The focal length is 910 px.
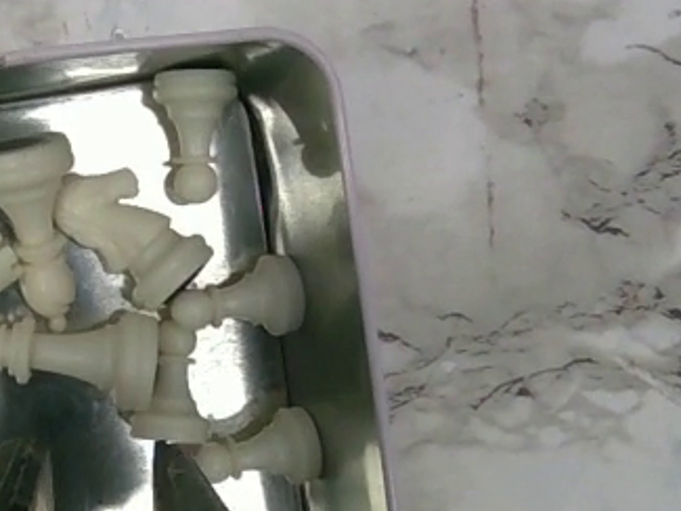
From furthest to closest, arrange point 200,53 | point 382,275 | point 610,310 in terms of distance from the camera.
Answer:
1. point 610,310
2. point 382,275
3. point 200,53

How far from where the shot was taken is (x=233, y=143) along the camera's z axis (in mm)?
183

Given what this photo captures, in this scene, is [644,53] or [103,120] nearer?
[103,120]

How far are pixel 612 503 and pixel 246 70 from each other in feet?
0.444

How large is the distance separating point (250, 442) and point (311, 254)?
0.132 ft

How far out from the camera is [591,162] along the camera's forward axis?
0.217 m

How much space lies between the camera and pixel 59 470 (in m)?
0.177

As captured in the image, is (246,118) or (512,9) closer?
(246,118)

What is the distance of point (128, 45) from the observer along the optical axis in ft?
0.456

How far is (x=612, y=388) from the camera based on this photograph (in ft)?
0.734

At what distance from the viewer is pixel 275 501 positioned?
19.3cm

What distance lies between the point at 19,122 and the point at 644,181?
0.137m

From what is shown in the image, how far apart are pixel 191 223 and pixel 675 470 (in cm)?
13.1

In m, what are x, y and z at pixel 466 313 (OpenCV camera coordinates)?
(0.026, 0.013, 0.209)

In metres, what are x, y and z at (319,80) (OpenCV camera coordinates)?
(-0.004, -0.026, 0.142)

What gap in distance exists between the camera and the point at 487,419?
0.213 metres

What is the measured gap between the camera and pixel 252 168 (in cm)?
18.5

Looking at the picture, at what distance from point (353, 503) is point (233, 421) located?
3.1cm

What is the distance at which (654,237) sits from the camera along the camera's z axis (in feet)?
0.737

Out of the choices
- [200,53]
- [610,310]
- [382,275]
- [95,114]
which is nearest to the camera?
[200,53]

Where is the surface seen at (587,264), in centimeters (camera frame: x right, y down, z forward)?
(5.3, 0.3, 21.9)

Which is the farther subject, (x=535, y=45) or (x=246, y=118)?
(x=535, y=45)

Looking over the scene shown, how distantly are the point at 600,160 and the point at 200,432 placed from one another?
107mm
